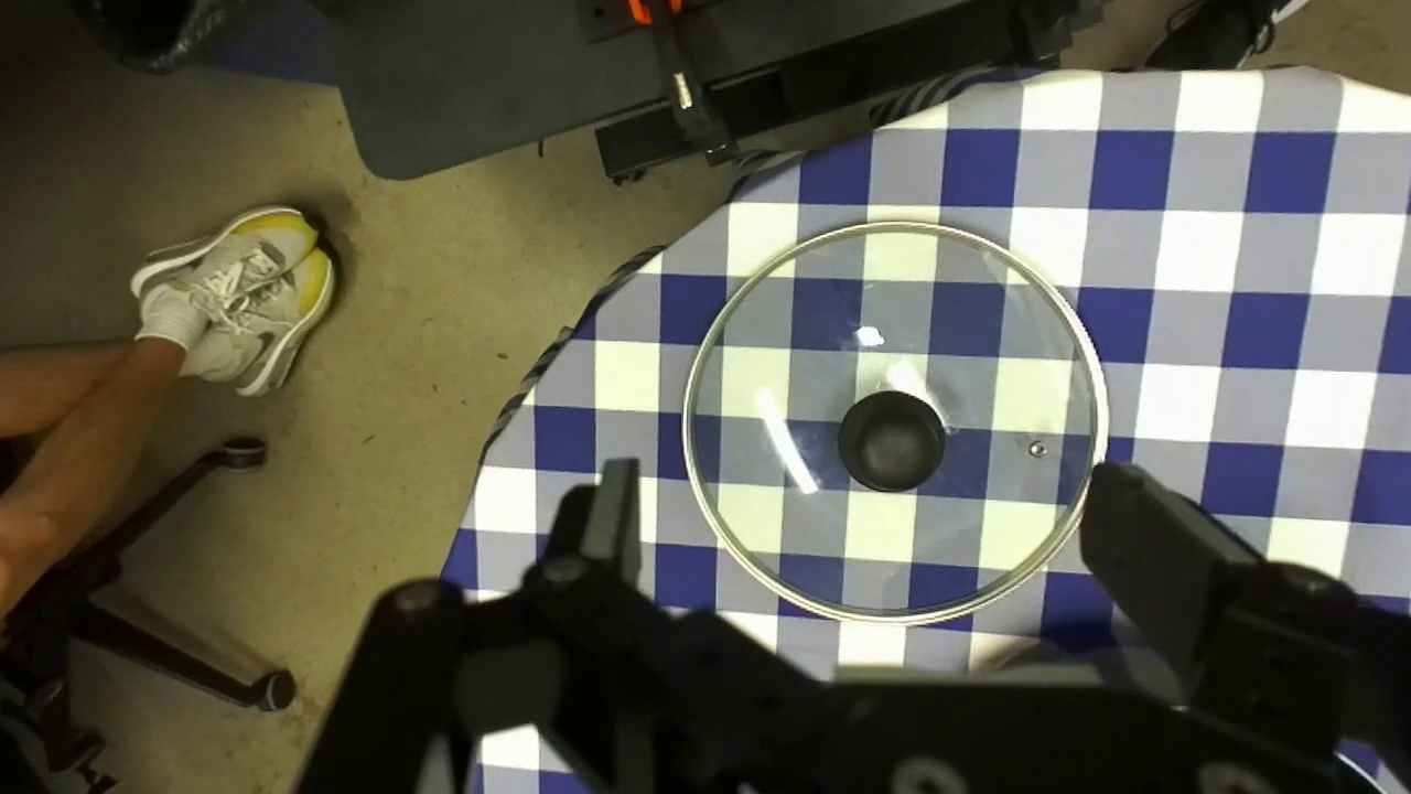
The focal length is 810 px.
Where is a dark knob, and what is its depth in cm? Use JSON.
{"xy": [894, 431], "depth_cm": 45.1}
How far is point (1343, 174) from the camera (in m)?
0.436
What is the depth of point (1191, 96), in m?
0.438
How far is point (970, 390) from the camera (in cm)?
48.7
